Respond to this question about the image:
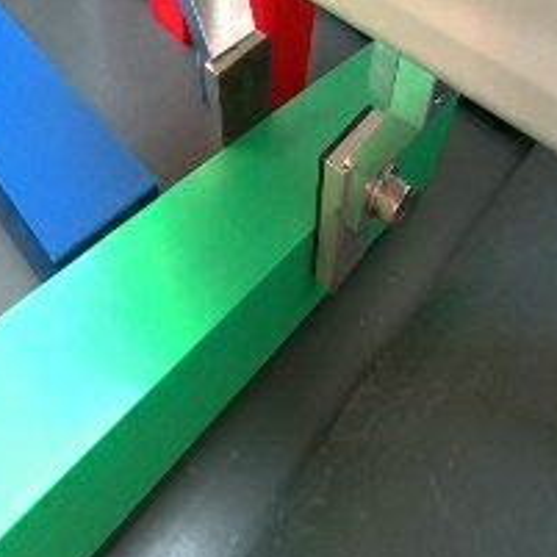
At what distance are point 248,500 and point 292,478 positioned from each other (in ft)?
0.05

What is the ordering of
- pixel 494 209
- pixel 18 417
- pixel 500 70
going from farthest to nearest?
1. pixel 494 209
2. pixel 18 417
3. pixel 500 70

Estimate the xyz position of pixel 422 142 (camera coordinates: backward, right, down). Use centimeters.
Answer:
(-17.6, 5.7, -4.0)

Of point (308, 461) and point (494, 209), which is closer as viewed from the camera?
point (308, 461)

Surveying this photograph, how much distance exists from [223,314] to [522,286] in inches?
3.82

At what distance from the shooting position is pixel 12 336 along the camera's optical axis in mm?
105

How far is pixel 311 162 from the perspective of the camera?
14.7cm

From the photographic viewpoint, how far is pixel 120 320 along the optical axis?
11.0cm

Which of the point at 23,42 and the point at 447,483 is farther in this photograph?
the point at 23,42

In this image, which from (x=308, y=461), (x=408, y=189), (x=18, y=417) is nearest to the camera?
(x=18, y=417)

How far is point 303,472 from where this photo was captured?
0.14 meters

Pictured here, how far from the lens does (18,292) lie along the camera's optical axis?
15.7 cm

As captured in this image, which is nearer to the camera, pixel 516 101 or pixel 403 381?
pixel 516 101

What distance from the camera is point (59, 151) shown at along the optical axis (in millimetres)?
142

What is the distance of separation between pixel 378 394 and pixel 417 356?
1.7 centimetres

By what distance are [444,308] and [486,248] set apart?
0.03 metres

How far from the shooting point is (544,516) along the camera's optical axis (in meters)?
0.08

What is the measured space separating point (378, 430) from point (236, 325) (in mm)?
47

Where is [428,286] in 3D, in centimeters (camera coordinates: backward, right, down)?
(-18.0, 6.2, 0.3)

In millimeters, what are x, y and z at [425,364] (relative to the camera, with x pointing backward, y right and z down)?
(-136, 46, 20)

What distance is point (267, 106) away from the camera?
0.16m

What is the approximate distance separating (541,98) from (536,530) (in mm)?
60

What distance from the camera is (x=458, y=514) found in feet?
0.30
